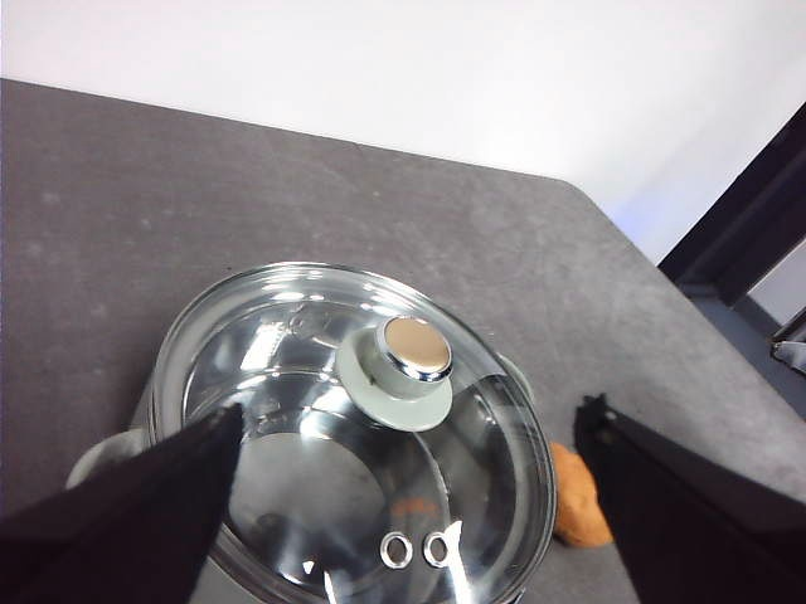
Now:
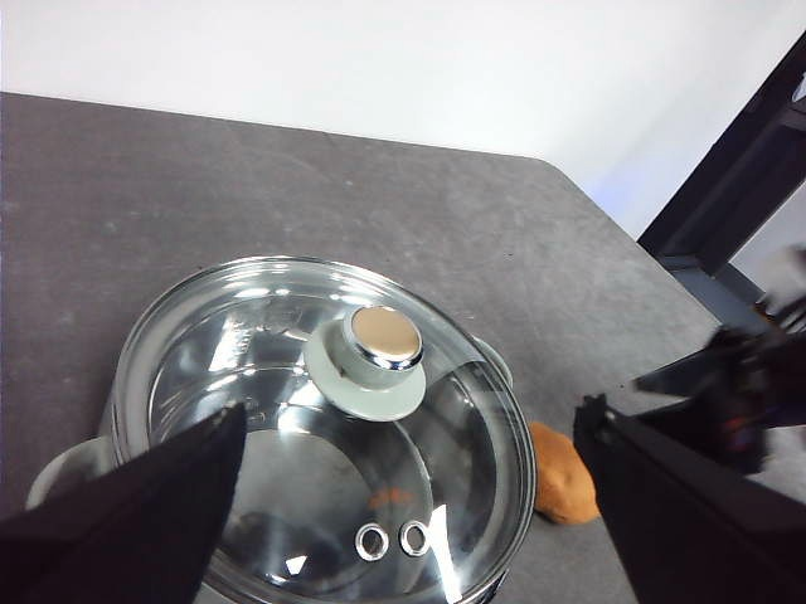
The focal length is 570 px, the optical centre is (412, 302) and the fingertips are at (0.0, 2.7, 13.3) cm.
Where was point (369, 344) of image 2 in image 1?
[400, 354]
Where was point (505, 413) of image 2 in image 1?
[526, 429]
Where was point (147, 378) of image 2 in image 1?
[183, 373]
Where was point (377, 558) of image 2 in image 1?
[400, 566]
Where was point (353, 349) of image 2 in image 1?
[384, 357]
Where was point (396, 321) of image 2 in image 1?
[427, 333]
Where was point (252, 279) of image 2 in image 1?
[287, 284]
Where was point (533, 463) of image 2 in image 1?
[553, 482]
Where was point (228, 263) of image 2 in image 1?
[265, 266]
